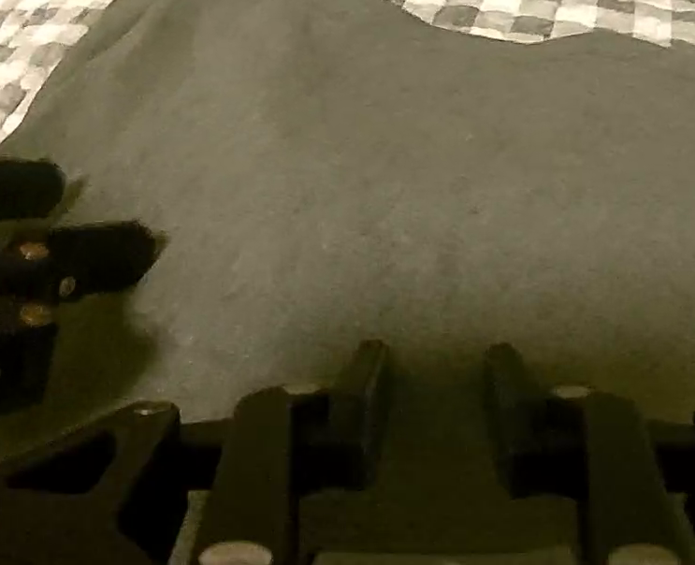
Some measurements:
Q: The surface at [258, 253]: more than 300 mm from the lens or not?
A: Nope.
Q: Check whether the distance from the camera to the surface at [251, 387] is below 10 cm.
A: Nope.
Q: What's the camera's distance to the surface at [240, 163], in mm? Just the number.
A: 219
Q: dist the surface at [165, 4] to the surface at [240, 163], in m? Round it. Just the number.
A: 0.11
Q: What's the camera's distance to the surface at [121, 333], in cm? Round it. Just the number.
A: 18
